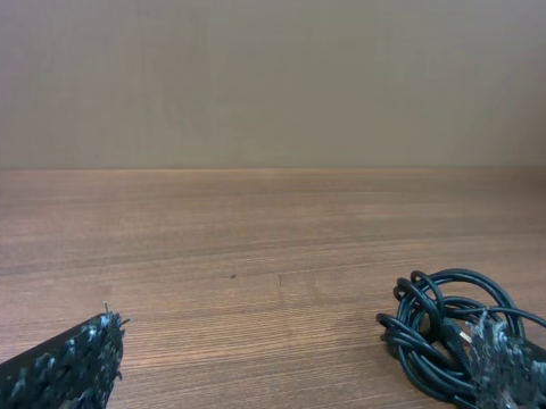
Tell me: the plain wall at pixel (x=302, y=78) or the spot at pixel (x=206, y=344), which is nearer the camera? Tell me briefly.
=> The spot at pixel (x=206, y=344) is in front.
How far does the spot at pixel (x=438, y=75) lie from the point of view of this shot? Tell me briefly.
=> Roughly 0.607 m.
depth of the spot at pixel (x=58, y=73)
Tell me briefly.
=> Maybe 0.531 m.
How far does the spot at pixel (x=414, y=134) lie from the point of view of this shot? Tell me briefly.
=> Maybe 0.653 m.
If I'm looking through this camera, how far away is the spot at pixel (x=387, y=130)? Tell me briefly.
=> The spot at pixel (x=387, y=130) sits about 0.641 m away.
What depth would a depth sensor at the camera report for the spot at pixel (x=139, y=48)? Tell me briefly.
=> Somewhere near 0.530 m.
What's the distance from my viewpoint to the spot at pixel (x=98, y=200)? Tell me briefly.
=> The spot at pixel (x=98, y=200) sits about 0.509 m away.
